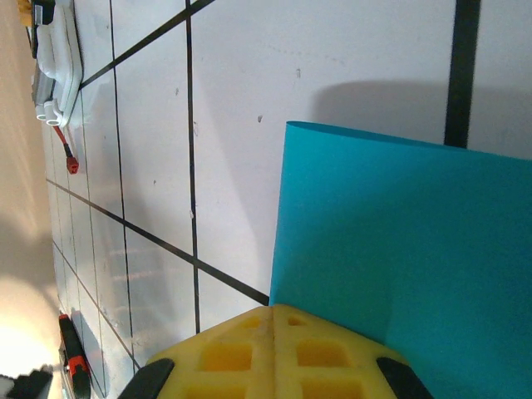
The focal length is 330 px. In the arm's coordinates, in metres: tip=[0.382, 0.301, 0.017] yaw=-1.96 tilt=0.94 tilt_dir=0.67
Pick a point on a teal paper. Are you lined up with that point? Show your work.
Teal paper: pixel (403, 243)
Going straight down, the gripper lands at: (289, 317)
Gap right in the image ≈ 0.040 m
Gap up in the image ≈ 0.028 m
Image right, in the arm's axes = (cos(yaw), sin(yaw)) = (cos(-1.96), sin(-1.96)) = (-0.379, -0.925)
Image up, in the arm's axes = (-sin(yaw), cos(yaw)) = (0.925, -0.379)
Move = gap right × image right + gap up × image up = 0.040 × (-0.379, -0.925) + 0.028 × (0.925, -0.379) = (0.011, -0.048) m
New position = tip + move = (0.382, 0.301) + (0.011, -0.048) = (0.393, 0.253) m
Length of the move = √(0.011² + (-0.048)²) = 0.049 m
Lined up (within 0.02 m)? 0.049 ≥ 0.02, so no
